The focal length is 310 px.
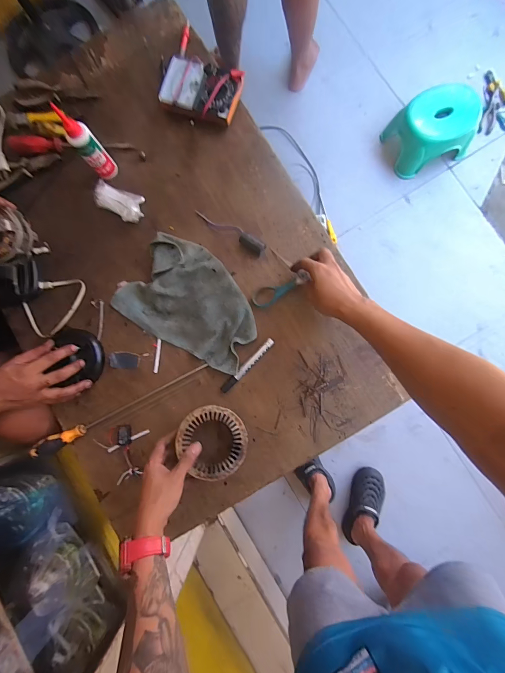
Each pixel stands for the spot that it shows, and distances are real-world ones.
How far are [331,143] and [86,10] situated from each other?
4.259ft

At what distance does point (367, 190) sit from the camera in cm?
128.6

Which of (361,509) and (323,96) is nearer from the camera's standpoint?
(361,509)

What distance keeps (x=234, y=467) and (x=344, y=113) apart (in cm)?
154.3

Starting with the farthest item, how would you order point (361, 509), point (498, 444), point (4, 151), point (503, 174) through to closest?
point (503, 174)
point (361, 509)
point (4, 151)
point (498, 444)

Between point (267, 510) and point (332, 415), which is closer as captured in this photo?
point (332, 415)

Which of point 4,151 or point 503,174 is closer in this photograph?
point 4,151

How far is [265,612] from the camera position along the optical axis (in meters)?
0.997

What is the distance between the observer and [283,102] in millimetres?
1352

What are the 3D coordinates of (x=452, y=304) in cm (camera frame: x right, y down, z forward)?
(80.5, -12.9, 124.9)

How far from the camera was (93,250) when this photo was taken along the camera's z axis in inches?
25.27

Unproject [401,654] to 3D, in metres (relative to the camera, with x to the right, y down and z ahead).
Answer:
(0.204, 0.435, 0.425)

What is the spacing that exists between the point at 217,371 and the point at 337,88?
1465 millimetres

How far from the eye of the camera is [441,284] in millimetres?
1261

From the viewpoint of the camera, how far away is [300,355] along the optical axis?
23.41 inches

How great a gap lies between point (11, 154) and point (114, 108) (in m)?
0.234

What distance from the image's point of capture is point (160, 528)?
445mm

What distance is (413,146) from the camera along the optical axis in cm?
119.7

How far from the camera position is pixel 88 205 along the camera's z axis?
645mm

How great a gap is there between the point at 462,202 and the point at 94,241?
1.382 metres

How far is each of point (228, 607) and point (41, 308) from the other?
1075 millimetres

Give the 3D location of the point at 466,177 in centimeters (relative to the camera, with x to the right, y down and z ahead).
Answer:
(90.2, -66.9, 130.8)

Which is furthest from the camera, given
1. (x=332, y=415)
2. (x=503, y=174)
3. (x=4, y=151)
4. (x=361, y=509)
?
(x=503, y=174)
